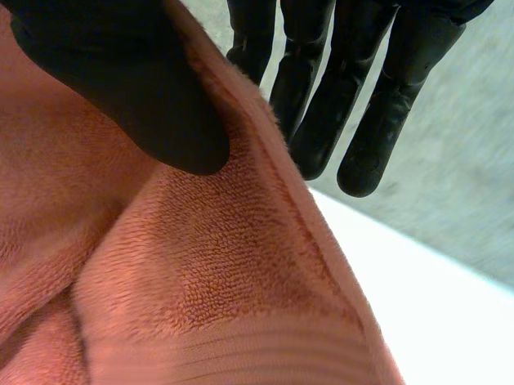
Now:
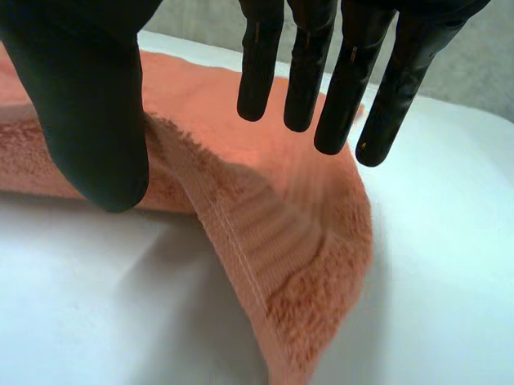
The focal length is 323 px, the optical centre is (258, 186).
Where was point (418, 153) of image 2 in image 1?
out of view
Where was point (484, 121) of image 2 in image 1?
out of view
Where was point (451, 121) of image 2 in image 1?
out of view
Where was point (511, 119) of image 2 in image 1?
out of view
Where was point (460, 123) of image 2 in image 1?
out of view
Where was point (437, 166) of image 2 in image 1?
out of view
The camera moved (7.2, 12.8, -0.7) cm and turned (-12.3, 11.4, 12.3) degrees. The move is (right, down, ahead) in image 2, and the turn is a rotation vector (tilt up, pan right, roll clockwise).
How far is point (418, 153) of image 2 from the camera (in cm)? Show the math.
In image 1: out of view, so can't triangulate
Depth by eye: about 41.2 cm
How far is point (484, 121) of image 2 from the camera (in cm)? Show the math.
In image 1: out of view, so can't triangulate
Depth by eye: about 54.0 cm
